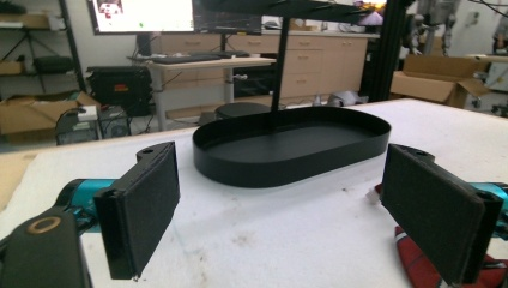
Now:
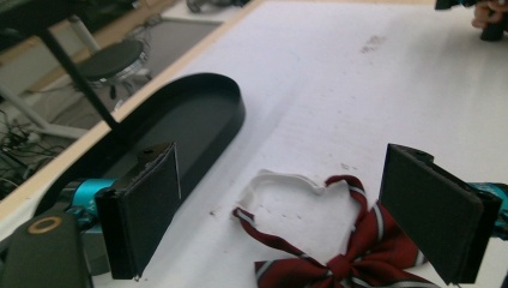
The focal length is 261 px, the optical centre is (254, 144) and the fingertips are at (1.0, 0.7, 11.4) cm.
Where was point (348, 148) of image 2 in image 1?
out of view
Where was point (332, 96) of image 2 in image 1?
[488, 165]
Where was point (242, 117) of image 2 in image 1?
[383, 148]
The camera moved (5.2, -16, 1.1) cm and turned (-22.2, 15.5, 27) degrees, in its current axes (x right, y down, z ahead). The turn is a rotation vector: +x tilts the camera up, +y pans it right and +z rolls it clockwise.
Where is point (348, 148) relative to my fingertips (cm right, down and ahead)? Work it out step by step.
Same point in image 1: out of view, so can't triangulate
Estimated depth ~ 28.6 cm
Right of the camera = (x - centre x) * depth / focal length = (348 - 254) * 28.6 / 261 = 10.3 cm
Down from the camera = (y - centre y) * depth / focal length = (148 - 144) * 28.6 / 261 = 0.4 cm
Offset = (right, down, depth) - fingertips = (10.3, 0.4, 28.6) - (1.0, 0.7, 11.4) = (9.3, -0.3, 17.2) cm
Would closing now pinch that exact spot? no
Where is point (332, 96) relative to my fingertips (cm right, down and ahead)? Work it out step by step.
Same point in image 1: (488, 165)
Lens distortion: small
Without the rotation = (488, 165) rotated by (22.2, -15.5, -27) degrees = (366, -19)
Shift in y = -19 - 96 = -115 px
Pixels from centre = -19 - 144 = -163 px
Depth = (focal length * move down - pixels from centre * move ahead) / shift = (261 * (-16) - (-163) * 1.1) / (-115) = (-4176 - (-179.3)) / (-115) = -3996.7 / (-115) = 34.8 cm
Right of the camera = (x - centre x) * depth / focal length = (332 - 254) * 34.8 / 261 = 10.4 cm
Down from the camera = (y - centre y) * depth / focal length = (96 - 144) * 34.8 / 261 = -6.4 cm
Offset = (right, down, depth) - fingertips = (10.4, -6.4, 34.8) - (1.0, 0.7, 11.4) = (9.4, -7.1, 23.4) cm
Would closing now pinch that exact spot? no
